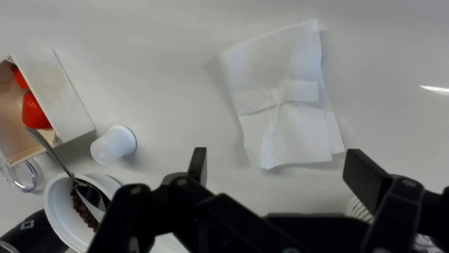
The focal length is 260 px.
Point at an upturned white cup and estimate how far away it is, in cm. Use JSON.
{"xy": [114, 144], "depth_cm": 36.3}
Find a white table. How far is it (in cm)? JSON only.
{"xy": [161, 80], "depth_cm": 35.3}
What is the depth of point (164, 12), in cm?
32.3
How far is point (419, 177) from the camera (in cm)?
29.8
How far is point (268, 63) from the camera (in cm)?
30.6
